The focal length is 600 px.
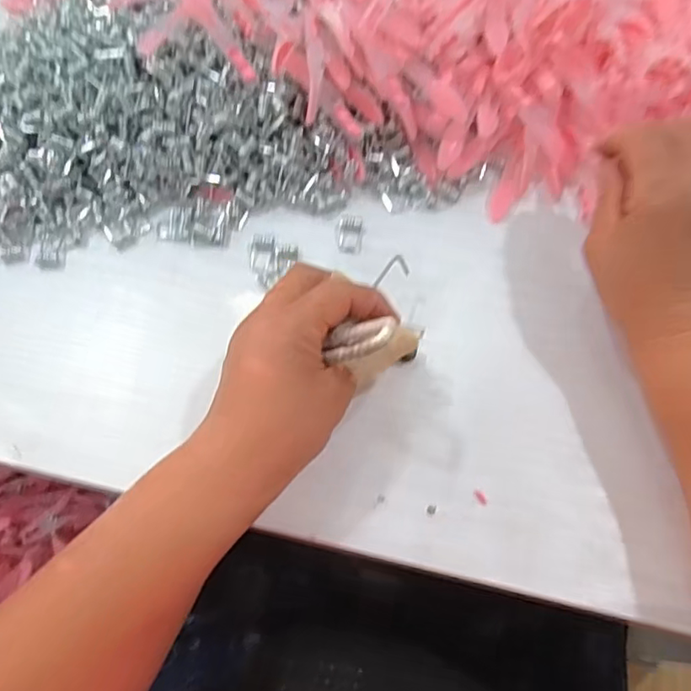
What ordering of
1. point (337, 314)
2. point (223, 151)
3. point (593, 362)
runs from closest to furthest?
point (337, 314), point (593, 362), point (223, 151)

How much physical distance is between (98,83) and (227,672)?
40.1 cm

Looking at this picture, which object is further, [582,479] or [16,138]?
[16,138]

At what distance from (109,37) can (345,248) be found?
20.4 cm

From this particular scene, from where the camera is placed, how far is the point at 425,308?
37.0cm

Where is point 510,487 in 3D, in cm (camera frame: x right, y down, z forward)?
(9.0, 7.7, 32.5)

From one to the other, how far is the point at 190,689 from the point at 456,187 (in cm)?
38.3

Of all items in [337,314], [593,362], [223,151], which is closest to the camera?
[337,314]

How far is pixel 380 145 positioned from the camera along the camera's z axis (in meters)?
0.401

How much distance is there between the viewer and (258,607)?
1.442ft

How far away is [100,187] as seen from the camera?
39.1cm

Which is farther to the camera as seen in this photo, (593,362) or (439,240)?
(439,240)

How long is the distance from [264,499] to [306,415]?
4.3cm

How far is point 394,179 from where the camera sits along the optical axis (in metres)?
0.402

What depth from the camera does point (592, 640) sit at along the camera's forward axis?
44.9 cm

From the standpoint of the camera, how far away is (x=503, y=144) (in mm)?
409

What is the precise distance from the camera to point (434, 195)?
0.400m

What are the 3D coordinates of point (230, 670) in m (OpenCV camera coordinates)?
(-0.080, 0.225, 0.414)

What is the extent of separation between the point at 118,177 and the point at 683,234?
33.1cm

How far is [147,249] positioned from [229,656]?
28.7 centimetres

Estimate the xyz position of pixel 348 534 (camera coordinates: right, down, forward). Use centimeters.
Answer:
(0.2, 9.9, 31.2)

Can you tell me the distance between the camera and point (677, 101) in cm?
39.6

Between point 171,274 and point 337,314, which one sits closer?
point 337,314
